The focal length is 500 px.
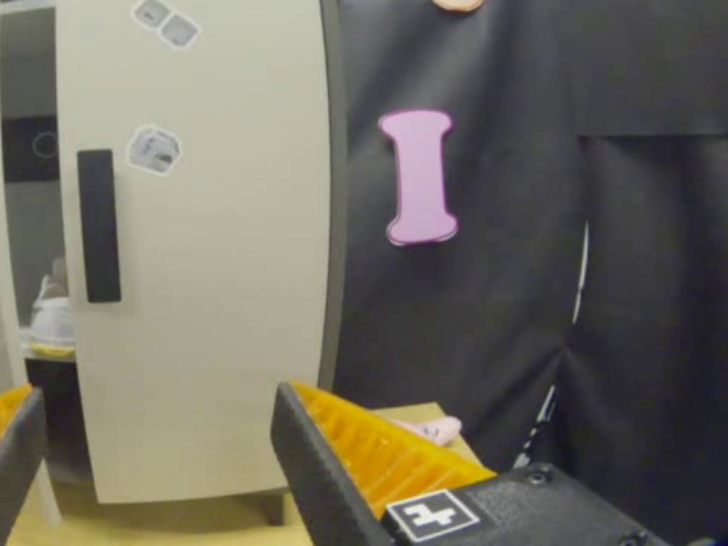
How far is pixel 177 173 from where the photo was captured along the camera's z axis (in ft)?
1.304

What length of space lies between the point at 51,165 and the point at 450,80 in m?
0.884

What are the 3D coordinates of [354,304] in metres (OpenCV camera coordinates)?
(-0.019, 0.082, 1.156)

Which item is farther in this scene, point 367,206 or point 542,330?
point 542,330

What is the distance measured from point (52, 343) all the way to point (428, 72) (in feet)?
3.231

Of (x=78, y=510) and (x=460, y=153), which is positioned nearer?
(x=78, y=510)

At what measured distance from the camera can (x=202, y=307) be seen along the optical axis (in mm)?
447

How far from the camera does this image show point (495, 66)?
1065 mm

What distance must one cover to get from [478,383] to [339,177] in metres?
0.984

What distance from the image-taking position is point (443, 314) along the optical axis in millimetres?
1209

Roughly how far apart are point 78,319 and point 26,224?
39.7cm

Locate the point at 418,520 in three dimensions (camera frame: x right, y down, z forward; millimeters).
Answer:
(17, 55, 87)

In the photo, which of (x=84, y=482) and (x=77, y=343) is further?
(x=84, y=482)

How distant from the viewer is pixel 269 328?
1.604 feet

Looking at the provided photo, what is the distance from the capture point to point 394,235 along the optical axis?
1.135 m

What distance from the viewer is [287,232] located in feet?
1.536

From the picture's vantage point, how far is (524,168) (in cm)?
114.3
